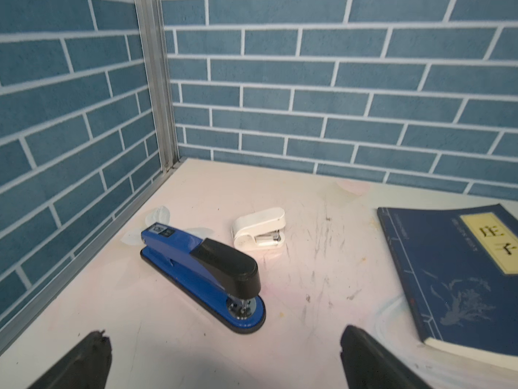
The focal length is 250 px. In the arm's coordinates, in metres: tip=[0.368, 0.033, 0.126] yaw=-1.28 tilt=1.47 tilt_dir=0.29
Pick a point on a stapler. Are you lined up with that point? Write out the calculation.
Stapler: pixel (205, 273)
Where the gripper would land if lowered vertically: below the picture
Gap right in the picture ≈ -0.017 m
Gap up in the picture ≈ 0.096 m
Picture right, in the arm's axes = (cos(yaw), sin(yaw)) = (cos(-1.28), sin(-1.28)) = (0.287, -0.958)
Picture up, in the arm's axes = (-sin(yaw), cos(yaw)) = (0.958, 0.287)
Move = gap right × picture right + gap up × picture up = -0.017 × (0.287, -0.958) + 0.096 × (0.958, 0.287) = (0.087, 0.044) m
New position = tip + move = (0.368, 0.033) + (0.087, 0.044) = (0.455, 0.077) m
Length of the move = √(0.087² + 0.044²) = 0.097 m
Lined up (within 0.02 m)? 0.097 ≥ 0.02, so no
